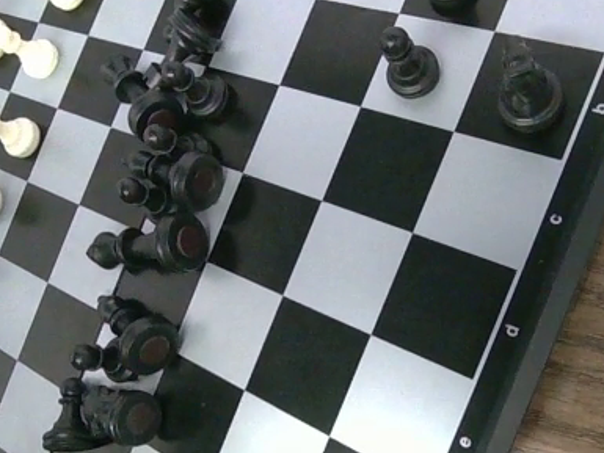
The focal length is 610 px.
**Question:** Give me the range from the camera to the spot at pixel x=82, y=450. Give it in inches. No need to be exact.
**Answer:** 8 in

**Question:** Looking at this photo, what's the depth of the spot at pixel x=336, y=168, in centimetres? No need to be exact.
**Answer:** 19 cm

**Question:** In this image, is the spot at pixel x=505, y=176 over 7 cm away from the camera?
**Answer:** Yes

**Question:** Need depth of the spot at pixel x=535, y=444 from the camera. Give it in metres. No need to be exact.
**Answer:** 0.16 m

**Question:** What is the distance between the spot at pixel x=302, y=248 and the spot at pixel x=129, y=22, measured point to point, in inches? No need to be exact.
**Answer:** 5 in

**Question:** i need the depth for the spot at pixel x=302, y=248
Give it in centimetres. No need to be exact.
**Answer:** 19 cm

